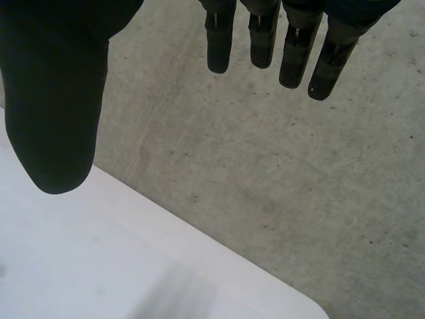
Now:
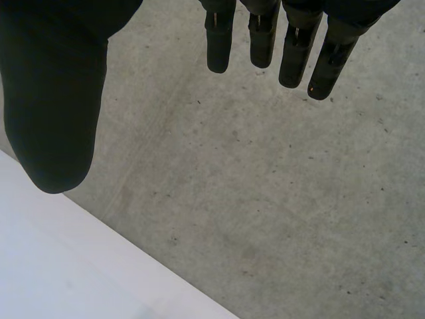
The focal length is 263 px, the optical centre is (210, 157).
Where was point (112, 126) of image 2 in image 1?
[124, 87]
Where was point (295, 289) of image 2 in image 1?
[316, 240]
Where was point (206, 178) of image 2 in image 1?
[223, 135]
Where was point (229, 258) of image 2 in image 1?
[249, 213]
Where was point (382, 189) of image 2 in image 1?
[411, 137]
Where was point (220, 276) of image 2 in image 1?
[241, 231]
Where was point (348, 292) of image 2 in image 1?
[370, 242]
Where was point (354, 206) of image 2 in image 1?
[380, 156]
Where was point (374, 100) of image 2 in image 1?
[407, 38]
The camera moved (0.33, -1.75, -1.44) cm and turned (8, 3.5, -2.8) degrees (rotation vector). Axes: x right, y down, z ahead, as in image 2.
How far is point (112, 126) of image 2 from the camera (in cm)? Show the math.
Same point in image 1: (124, 87)
Lens distortion: small
Corrected for the turn = (124, 87) rotated by (-8, -3.5, 2.8) degrees = (111, 120)
Parallax in y = 120 - 126 = -6 px, too small to triangulate
Depth by eye ≈ 74.2 cm
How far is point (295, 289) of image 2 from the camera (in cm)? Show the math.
Same point in image 1: (316, 240)
Lens distortion: small
Corrected for the turn = (316, 240) rotated by (-8, -3.5, 2.8) degrees = (298, 285)
Parallax in y = 285 - 289 = -4 px, too small to triangulate
Depth by eye ≈ 65.2 cm
